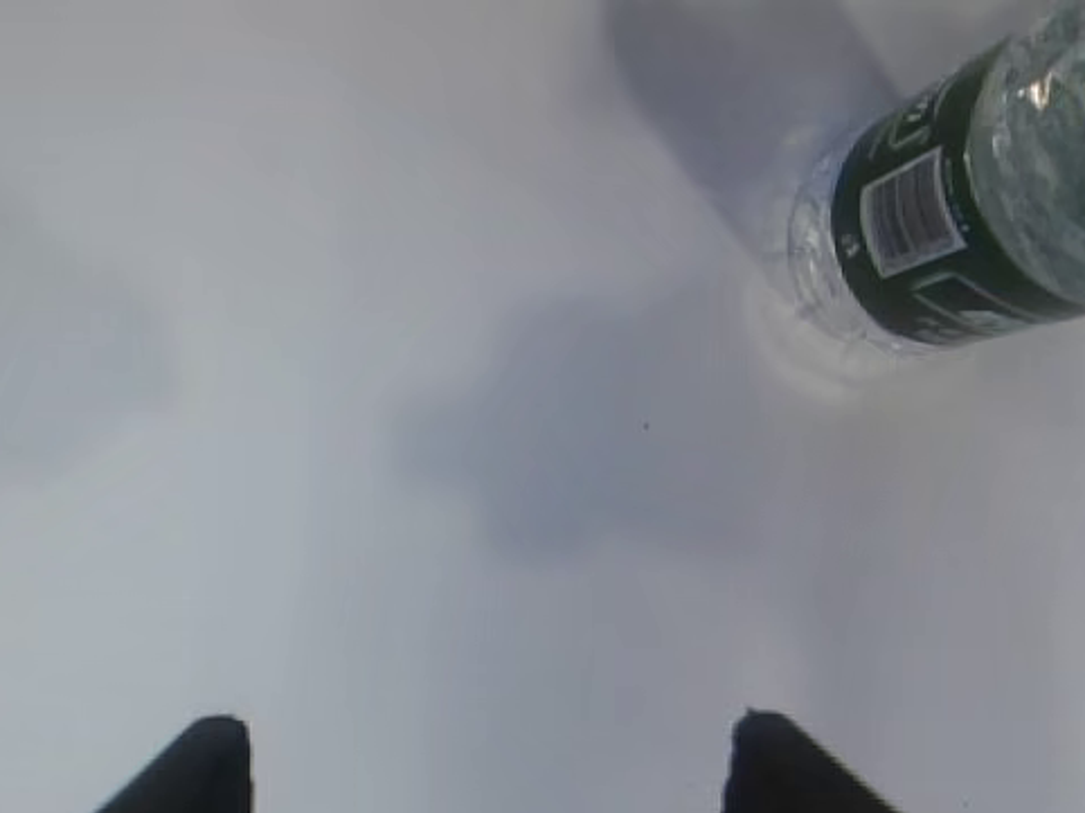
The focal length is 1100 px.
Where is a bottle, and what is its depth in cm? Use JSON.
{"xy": [1018, 197], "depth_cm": 19.9}
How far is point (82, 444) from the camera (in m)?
0.25
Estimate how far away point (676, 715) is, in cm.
28.1
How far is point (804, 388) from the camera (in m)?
0.29
